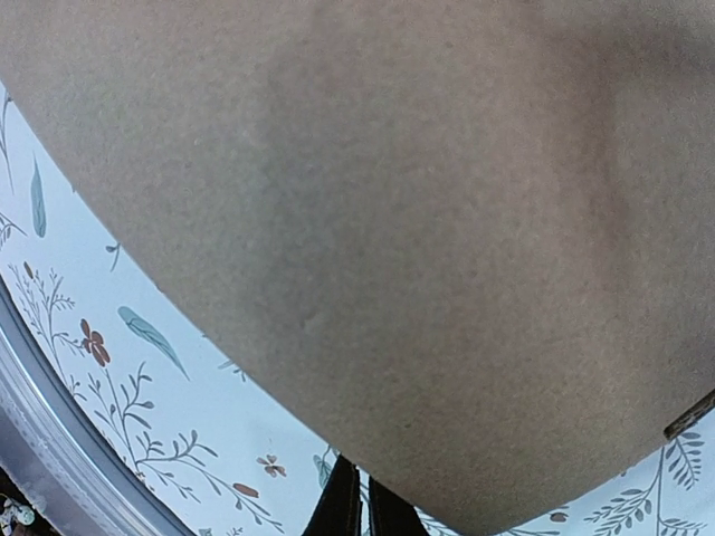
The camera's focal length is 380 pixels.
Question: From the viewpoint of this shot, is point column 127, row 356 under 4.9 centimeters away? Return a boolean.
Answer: false

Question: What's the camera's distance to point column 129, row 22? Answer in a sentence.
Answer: Point column 129, row 22 sits 3.9 centimeters from the camera.

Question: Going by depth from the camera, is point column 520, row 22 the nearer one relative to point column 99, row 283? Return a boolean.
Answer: true

